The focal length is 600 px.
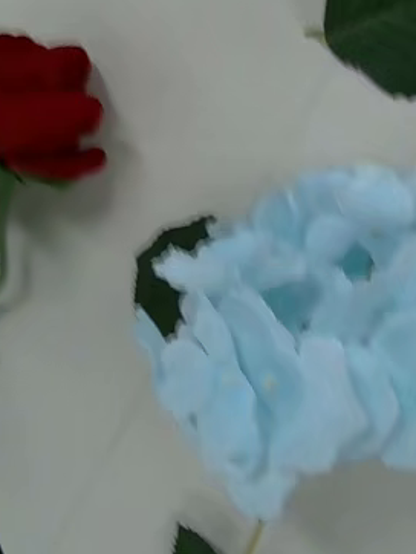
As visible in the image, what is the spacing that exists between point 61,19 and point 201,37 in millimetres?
90

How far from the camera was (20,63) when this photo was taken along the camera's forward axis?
28.0 centimetres

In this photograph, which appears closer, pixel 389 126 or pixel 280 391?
pixel 280 391

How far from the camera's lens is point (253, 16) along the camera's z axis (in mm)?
298

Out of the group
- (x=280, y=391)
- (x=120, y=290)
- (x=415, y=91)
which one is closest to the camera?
(x=280, y=391)

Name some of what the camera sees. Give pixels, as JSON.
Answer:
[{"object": "blue flower", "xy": [338, 331]}]

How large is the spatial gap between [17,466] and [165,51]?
245mm

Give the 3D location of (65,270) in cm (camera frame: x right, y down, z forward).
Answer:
(-7.9, -0.4, 34.2)

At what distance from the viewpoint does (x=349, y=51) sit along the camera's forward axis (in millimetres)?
275

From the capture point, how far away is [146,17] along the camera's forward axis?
0.324m

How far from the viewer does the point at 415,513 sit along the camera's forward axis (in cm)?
26.2

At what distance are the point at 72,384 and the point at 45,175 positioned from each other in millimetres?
115

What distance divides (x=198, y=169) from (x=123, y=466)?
0.528 ft

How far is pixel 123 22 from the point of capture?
330 mm

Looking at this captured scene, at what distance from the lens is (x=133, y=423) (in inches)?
12.69

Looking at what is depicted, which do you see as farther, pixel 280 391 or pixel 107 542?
pixel 107 542

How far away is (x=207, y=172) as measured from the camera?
0.307 metres

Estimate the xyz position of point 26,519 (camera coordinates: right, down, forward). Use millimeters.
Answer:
(-101, 137, 350)
